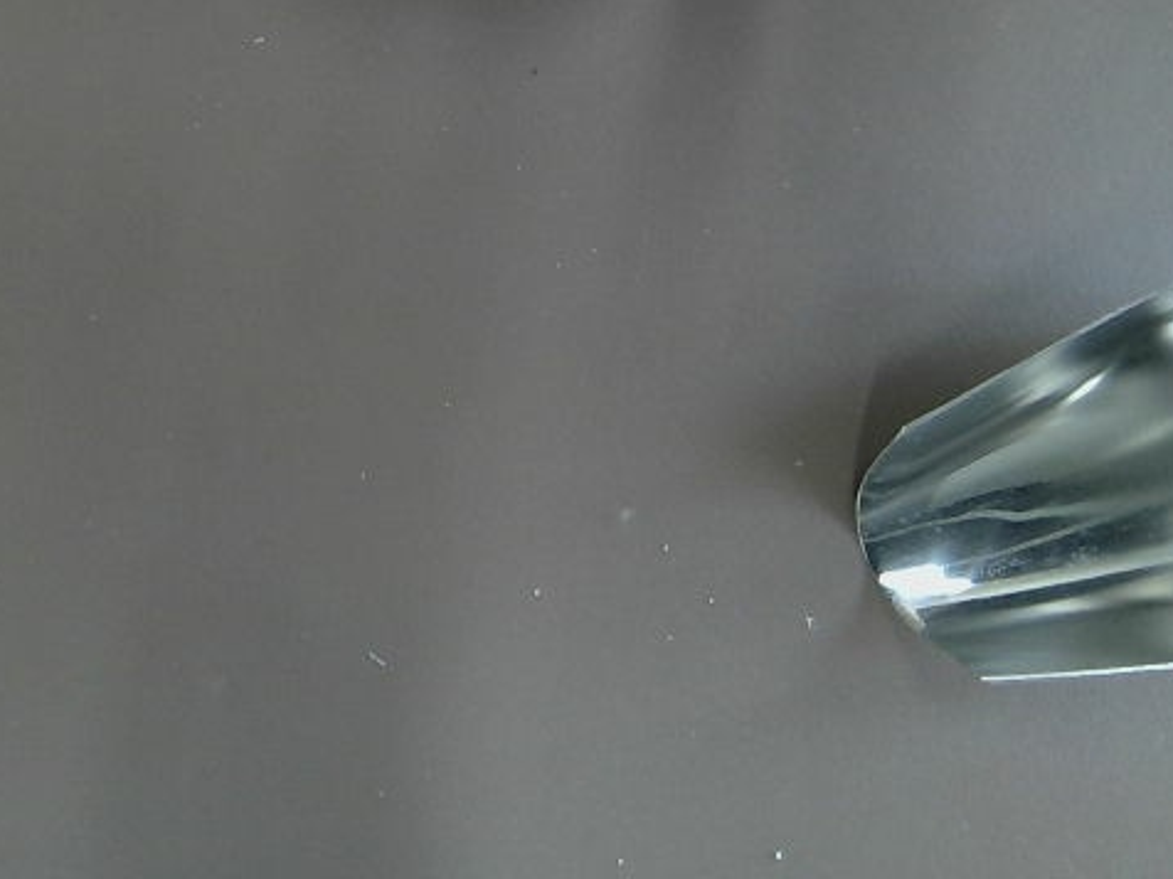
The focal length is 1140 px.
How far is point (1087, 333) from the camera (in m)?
0.30
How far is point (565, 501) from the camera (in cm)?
31.5
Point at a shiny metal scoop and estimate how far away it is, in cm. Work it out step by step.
Location: (1080, 520)
Edges: (1068, 337), (1088, 674)
Size in the image = sqrt((1088 - 1068)**2 + (674 - 337)**2) = 338 px
Physical size ~ 8.9 cm
Depth = focal length * physical size / size in the image = 1140 * 8.9 / 338 = 30.0 cm
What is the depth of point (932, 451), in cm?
30.6
